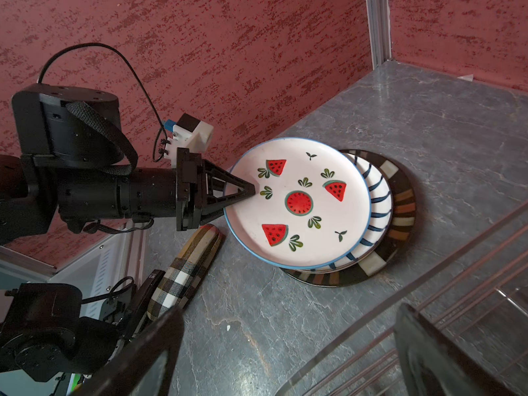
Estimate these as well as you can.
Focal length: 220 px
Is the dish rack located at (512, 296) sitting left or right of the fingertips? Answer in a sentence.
To reach the dish rack, the hand has to go right.
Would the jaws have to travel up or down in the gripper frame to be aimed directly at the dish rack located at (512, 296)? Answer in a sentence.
In the gripper frame, pointing straight at the dish rack located at (512, 296) requires the gripper to move down.
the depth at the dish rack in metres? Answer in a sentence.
The camera is separated from the dish rack by 0.217 m.
